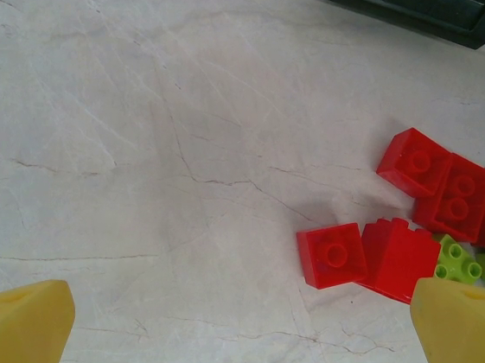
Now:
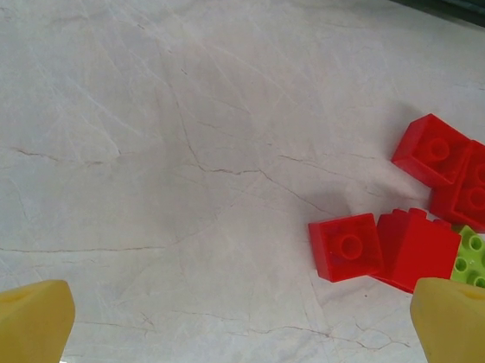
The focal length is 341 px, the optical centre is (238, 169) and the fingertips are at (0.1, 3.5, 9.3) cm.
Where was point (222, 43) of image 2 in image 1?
[215, 59]
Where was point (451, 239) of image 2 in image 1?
[432, 248]
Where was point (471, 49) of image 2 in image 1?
[453, 66]
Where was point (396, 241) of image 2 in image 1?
[379, 250]
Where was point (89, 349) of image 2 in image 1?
[84, 354]
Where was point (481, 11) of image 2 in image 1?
[459, 31]
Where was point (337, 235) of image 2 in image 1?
[323, 244]
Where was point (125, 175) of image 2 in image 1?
[121, 185]
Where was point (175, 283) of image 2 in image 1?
[168, 289]
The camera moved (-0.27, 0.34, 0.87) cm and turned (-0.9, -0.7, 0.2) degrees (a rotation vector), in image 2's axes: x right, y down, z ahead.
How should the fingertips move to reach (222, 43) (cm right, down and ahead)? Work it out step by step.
Match in image 1: (215, 59)
Lens distortion: small
With the camera's turn undone = (215, 59) rotated by (0.9, 0.7, -0.2) degrees = (219, 53)
Shift in y = 53 - 43 = 10 px
Pixels from centre = 53 - 169 = -116 px
Depth = (focal length * move down - pixels from centre * move ahead) / shift = (341 * 0.34 - (-116) * 0.87) / 10 = (115.94 - (-100.92)) / 10 = 216.86 / 10 = 21.7 cm
Right of the camera = (x - centre x) * depth / focal length = (222 - 238) * 21.7 / 341 = -1.0 cm
Down from the camera = (y - centre y) * depth / focal length = (43 - 169) * 21.7 / 341 = -8.0 cm
From the fingertips = (right, down, depth) - fingertips = (-1.0, -8.0, 21.7) - (0.1, 3.5, 9.3) = (-1.1, -11.5, 12.4) cm
Between the fingers? no
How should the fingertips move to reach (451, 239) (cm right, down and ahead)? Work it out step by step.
Match in image 1: (432, 248)
Lens distortion: small
With the camera's turn undone = (432, 248) rotated by (0.9, 0.7, -0.2) degrees = (437, 242)
Shift in x = 437 - 451 = -14 px
Pixels from centre = 437 - 238 = 199 px
Depth = (focal length * move right - pixels from centre * move ahead) / shift = (341 * (-0.27) - 199 * 0.87) / (-14) = (-92.07 - 173.13) / (-14) = -265.2 / (-14) = 18.9 cm
Right of the camera: about 12.0 cm
Down from the camera: about 3.9 cm
From the fingertips = (right, down, depth) - fingertips = (12.0, 3.9, 18.9) - (0.1, 3.5, 9.3) = (11.9, 0.4, 9.6) cm
Between the fingers? no
